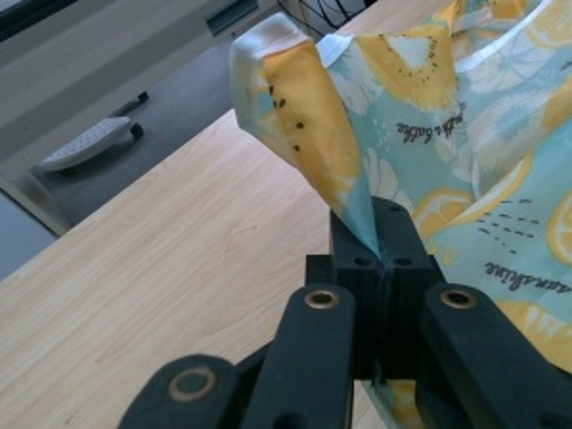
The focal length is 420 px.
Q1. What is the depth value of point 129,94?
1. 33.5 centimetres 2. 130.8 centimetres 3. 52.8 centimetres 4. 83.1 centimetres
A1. 2. 130.8 centimetres

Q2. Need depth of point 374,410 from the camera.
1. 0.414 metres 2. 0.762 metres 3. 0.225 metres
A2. 3. 0.225 metres

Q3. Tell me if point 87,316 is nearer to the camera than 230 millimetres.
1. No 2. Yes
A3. 1. No

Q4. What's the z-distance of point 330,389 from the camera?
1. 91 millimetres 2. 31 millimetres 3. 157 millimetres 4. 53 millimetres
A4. 4. 53 millimetres

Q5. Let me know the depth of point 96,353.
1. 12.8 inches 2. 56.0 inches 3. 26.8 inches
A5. 1. 12.8 inches

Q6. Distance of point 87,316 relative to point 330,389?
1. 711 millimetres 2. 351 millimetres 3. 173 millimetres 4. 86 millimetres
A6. 2. 351 millimetres

